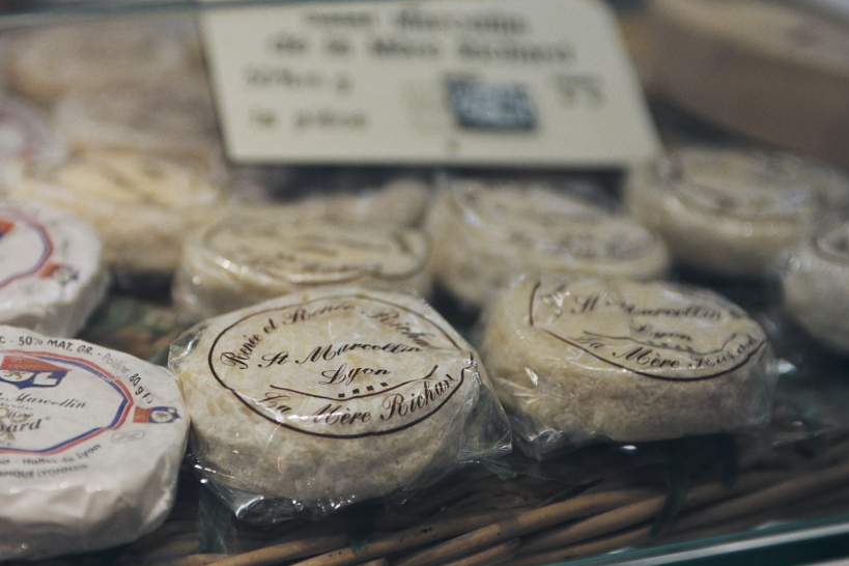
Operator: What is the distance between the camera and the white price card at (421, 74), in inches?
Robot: 16.8
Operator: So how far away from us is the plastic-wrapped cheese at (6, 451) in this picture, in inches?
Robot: 10.5
